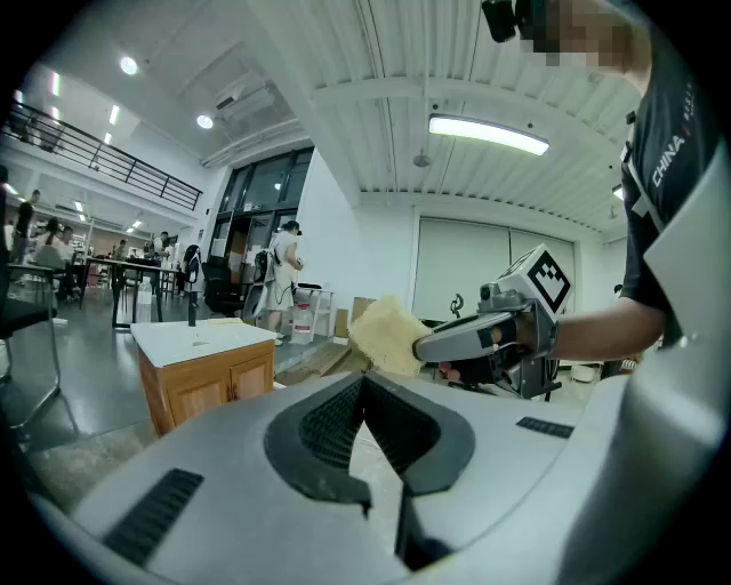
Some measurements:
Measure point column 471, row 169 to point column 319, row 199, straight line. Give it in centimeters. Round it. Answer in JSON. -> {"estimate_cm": 278}
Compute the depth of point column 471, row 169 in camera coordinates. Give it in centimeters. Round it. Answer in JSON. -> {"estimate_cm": 189}
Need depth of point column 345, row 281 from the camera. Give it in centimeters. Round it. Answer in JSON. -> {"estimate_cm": 301}
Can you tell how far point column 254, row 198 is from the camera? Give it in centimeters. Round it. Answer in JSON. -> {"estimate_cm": 419}
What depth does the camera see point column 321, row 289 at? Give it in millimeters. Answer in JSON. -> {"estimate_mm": 2499}
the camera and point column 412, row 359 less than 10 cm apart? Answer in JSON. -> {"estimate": false}
